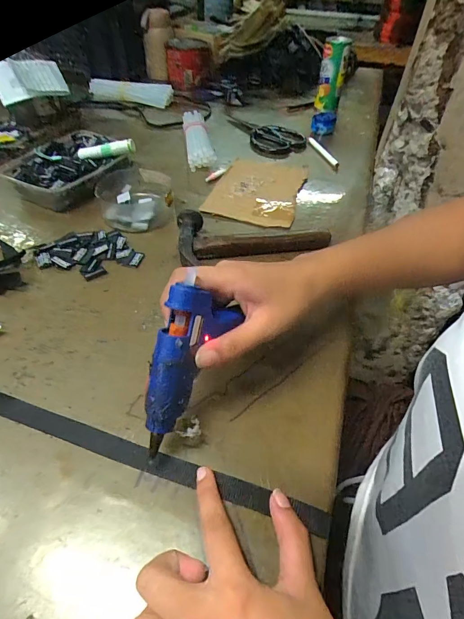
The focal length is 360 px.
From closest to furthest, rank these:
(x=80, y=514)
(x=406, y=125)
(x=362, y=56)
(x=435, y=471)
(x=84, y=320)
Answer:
(x=435, y=471) → (x=80, y=514) → (x=84, y=320) → (x=406, y=125) → (x=362, y=56)

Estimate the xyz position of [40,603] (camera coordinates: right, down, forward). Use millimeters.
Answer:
(-113, 172, 211)

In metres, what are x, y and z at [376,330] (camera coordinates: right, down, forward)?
(0.287, 0.043, 0.717)

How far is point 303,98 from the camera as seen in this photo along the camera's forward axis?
2.791ft

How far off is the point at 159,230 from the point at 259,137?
0.34 m

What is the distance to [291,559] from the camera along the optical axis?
21.2 centimetres

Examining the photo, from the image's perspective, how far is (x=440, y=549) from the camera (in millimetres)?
170

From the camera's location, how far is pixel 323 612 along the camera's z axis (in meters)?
0.19

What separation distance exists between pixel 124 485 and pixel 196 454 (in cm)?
5.5

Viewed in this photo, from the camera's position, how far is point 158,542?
236 millimetres

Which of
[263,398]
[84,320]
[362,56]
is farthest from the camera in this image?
[362,56]

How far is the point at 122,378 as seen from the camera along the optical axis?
0.32m

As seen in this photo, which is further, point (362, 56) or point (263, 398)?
point (362, 56)

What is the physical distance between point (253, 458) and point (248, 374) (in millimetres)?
75

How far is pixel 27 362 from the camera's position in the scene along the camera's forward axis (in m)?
0.32

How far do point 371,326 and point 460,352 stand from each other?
535mm

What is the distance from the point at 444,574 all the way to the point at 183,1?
68.78 inches

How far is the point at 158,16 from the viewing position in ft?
2.69

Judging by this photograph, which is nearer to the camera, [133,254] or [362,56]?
[133,254]

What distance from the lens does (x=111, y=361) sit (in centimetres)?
32.9

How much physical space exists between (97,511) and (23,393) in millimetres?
121

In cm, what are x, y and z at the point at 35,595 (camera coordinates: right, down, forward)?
(-11.7, 17.0, 21.4)

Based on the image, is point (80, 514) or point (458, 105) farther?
point (458, 105)
